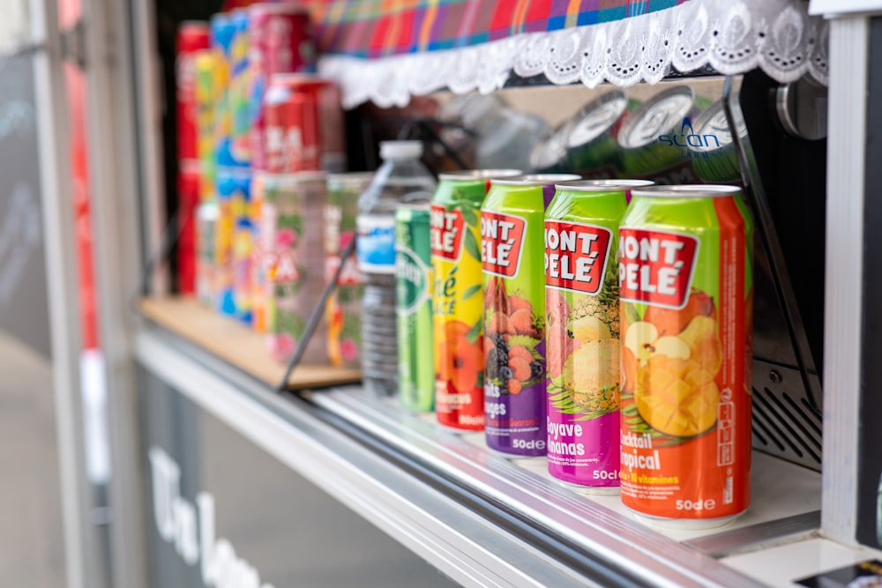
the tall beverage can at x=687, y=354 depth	76.1 centimetres.
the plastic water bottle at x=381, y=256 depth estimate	104.8 centimetres.
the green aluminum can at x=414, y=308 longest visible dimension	13.7 centimetres.
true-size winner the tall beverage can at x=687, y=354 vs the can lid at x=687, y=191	The tall beverage can.
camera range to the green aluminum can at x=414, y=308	98.9 centimetres.
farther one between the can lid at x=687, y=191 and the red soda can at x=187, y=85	The red soda can.
